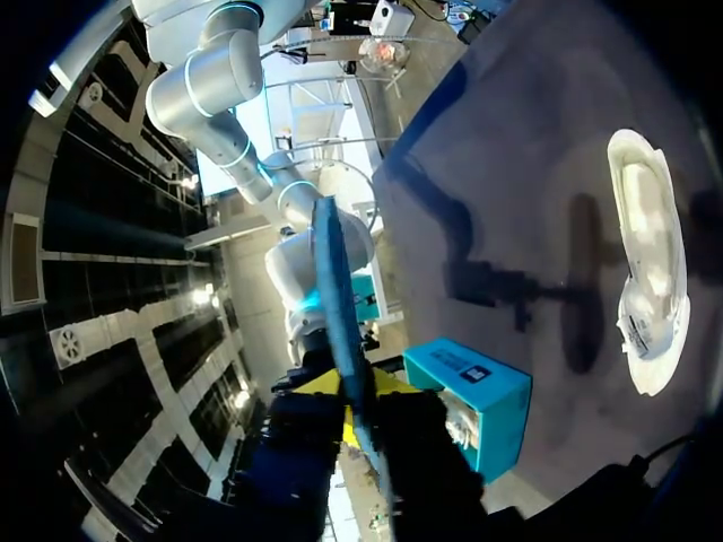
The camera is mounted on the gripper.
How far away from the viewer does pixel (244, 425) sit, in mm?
Roughly 6196 mm from the viewpoint.
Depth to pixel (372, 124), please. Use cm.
It's about 248.3 cm away.
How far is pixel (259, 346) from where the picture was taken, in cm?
Its depth is about 669.0 cm.
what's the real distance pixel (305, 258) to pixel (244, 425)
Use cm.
Roughly 856.7 cm.
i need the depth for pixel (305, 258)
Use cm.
About 33.5 cm from the camera.
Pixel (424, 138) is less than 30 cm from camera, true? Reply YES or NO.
NO
